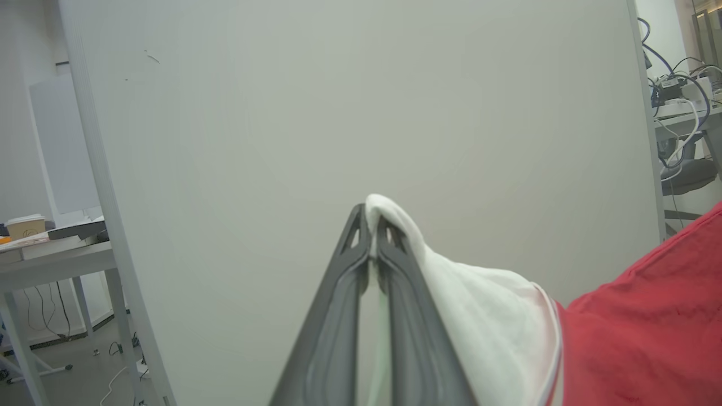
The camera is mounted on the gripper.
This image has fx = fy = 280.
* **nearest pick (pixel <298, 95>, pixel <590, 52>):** pixel <298, 95>
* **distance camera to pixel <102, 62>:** 40cm
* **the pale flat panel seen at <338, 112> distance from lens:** 45cm
